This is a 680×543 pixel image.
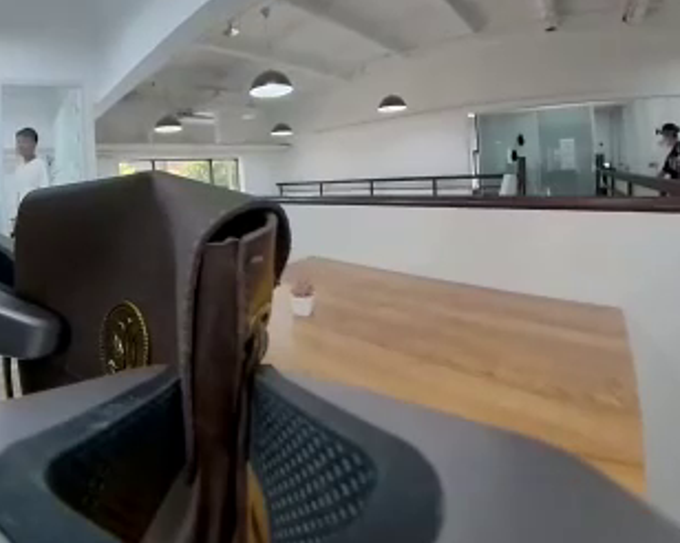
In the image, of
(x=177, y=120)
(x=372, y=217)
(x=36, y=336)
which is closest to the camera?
(x=36, y=336)

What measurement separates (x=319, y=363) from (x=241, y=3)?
6.401 feet

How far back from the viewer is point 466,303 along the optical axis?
0.893 metres

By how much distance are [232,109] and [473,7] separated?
4.600 metres

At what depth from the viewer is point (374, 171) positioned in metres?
6.892

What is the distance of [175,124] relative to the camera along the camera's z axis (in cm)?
493.8

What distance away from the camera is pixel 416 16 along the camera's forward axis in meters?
4.562

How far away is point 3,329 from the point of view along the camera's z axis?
99 millimetres

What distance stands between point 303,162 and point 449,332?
6.863 metres

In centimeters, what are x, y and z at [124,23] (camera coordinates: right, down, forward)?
(-185.8, -227.7, 206.9)

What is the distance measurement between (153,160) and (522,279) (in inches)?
231.06

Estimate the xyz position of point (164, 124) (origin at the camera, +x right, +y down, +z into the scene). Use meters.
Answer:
(-2.937, -2.509, 4.792)

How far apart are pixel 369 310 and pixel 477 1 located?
5.795 m

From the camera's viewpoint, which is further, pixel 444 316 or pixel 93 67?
pixel 93 67

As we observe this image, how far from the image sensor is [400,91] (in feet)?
20.679

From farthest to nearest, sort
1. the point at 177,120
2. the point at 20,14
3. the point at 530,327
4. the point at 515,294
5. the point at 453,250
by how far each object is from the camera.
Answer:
the point at 177,120 → the point at 20,14 → the point at 453,250 → the point at 515,294 → the point at 530,327

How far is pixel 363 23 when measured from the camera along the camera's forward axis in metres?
4.627

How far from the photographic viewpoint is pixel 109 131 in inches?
167.66

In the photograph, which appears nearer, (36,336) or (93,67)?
(36,336)

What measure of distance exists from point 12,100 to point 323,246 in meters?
3.937

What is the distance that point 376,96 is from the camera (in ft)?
21.384

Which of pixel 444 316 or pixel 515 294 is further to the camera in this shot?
pixel 515 294

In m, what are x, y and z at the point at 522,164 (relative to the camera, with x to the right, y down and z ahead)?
(3.451, -1.807, 6.009)
